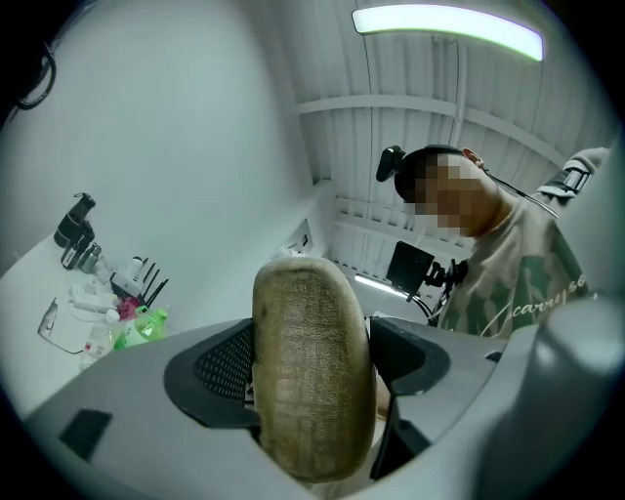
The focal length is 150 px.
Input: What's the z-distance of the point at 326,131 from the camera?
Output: 137.7 centimeters or so.
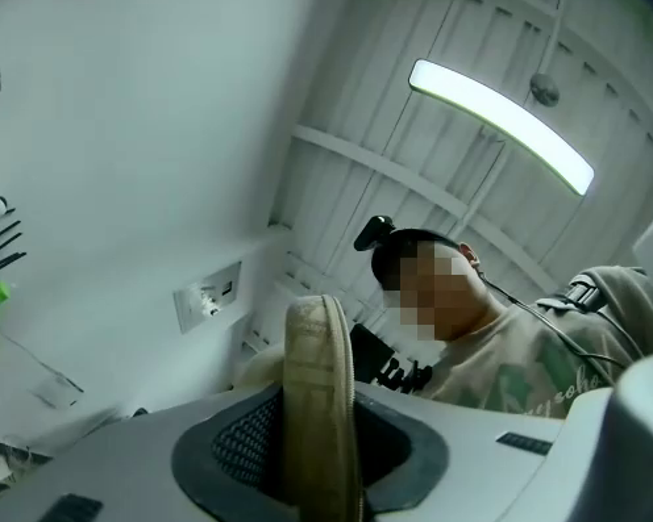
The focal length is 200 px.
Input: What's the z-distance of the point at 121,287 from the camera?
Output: 75.6 centimeters or so.
